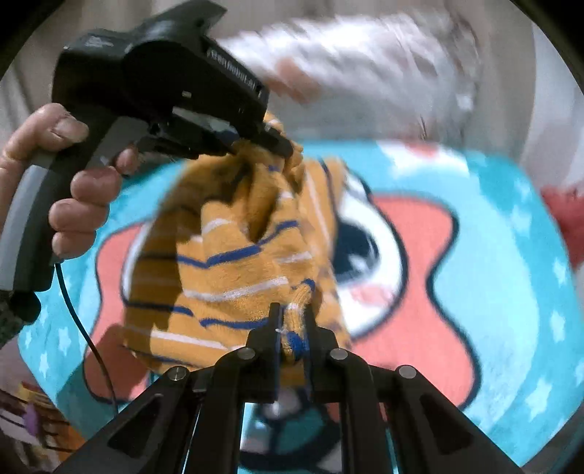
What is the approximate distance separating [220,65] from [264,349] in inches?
4.96

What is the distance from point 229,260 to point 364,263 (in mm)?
131

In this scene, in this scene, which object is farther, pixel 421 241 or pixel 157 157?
pixel 157 157

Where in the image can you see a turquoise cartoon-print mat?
(492, 263)

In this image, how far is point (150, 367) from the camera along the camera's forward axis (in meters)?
0.162

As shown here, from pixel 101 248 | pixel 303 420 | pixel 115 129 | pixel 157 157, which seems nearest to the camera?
pixel 115 129

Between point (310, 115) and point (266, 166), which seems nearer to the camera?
point (266, 166)

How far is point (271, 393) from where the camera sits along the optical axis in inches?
2.54

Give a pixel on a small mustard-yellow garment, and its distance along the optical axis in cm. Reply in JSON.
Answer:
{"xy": [233, 255], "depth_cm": 14.3}

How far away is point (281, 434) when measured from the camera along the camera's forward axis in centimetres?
13.4

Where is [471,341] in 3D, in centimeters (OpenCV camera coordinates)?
(16.8, 8.3, 14.3)

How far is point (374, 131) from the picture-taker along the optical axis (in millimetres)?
309

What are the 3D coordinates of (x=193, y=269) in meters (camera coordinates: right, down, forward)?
(-0.077, 0.015, 0.168)

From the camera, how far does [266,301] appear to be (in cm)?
13.0

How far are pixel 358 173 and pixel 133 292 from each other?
1.002 feet

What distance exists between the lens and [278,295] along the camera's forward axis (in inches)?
5.07

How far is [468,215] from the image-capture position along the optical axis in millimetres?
217

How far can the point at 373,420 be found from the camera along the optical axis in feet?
0.147

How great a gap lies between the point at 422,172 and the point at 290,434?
347mm
